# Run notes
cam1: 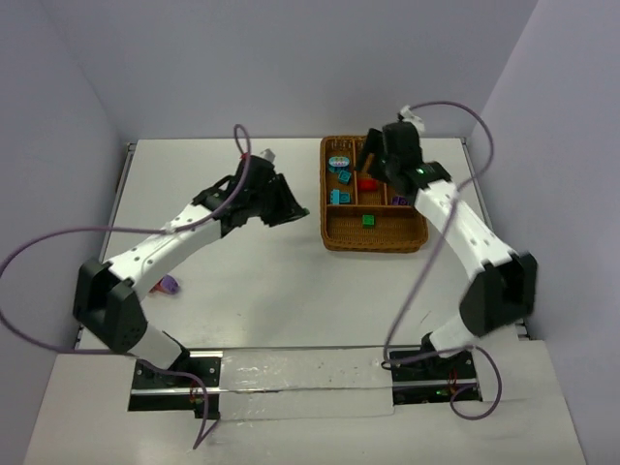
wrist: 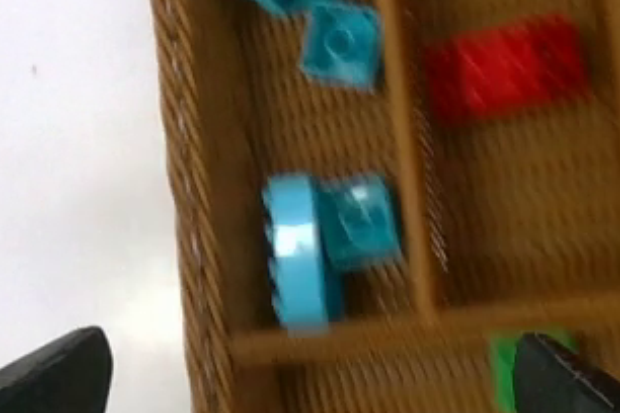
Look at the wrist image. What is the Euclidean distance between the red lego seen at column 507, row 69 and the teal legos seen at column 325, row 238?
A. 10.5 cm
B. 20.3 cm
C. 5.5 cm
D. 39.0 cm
A

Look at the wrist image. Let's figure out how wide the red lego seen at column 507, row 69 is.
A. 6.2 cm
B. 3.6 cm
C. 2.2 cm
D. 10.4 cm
B

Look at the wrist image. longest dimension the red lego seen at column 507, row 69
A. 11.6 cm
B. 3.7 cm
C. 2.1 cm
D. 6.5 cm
D

